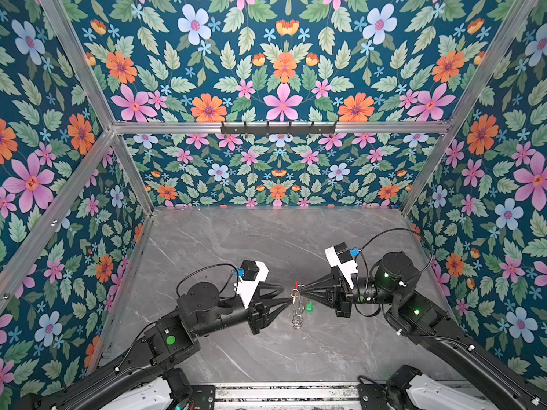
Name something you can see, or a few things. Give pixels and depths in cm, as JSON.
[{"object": "aluminium base rail", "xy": [325, 399], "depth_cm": 77.1}]
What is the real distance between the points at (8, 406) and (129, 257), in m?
0.594
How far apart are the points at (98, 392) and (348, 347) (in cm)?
69.0
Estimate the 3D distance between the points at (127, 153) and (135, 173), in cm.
9.3
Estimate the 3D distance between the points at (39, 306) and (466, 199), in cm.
131.0
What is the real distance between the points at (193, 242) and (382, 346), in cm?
78.4
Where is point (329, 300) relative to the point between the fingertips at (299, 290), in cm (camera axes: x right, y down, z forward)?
6.1, 1.9, -1.4
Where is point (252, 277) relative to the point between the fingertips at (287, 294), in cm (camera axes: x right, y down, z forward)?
-7.5, -5.1, -7.9
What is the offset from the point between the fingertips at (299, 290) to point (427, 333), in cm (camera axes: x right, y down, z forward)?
21.8, 5.6, -10.4
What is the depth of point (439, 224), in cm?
104.5
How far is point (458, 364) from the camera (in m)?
0.475
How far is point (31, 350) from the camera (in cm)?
66.1
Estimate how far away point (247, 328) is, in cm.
89.0
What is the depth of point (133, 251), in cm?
114.5
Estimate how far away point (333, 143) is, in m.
1.023
